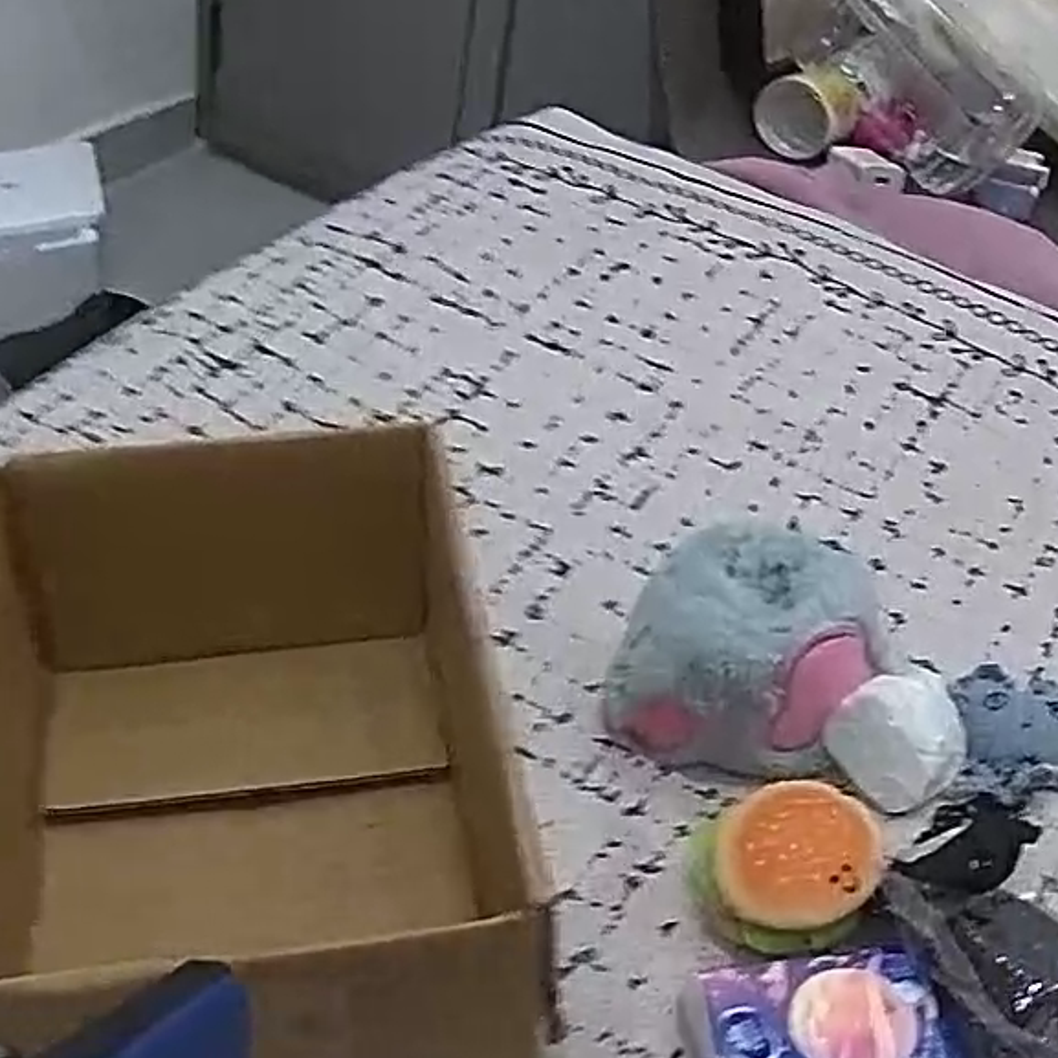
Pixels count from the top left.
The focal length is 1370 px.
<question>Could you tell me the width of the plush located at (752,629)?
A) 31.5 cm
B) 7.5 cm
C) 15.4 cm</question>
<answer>B) 7.5 cm</answer>
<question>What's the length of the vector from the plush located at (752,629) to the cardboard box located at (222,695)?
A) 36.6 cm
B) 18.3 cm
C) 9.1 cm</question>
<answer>B) 18.3 cm</answer>
